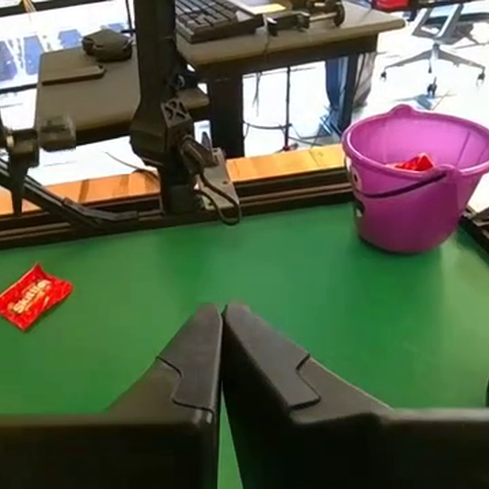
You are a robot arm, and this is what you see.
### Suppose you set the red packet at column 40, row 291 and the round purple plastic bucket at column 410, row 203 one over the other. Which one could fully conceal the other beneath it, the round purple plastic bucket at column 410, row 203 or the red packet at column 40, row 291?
the round purple plastic bucket

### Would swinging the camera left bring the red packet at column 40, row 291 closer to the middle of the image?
yes

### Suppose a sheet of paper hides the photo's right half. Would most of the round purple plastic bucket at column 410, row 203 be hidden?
yes

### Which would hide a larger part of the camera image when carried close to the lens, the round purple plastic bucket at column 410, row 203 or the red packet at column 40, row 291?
the round purple plastic bucket

